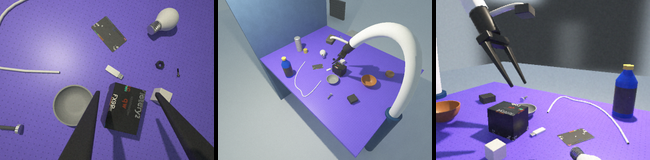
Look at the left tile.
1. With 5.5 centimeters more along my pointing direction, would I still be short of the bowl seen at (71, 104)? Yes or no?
Yes.
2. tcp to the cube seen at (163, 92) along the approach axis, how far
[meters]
0.099 meters.
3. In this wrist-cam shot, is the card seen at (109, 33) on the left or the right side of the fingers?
Left.
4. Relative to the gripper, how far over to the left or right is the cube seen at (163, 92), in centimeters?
Right by 10.1 centimeters.
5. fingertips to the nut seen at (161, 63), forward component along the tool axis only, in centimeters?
16.7 centimeters.
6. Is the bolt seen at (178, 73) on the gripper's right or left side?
Right.
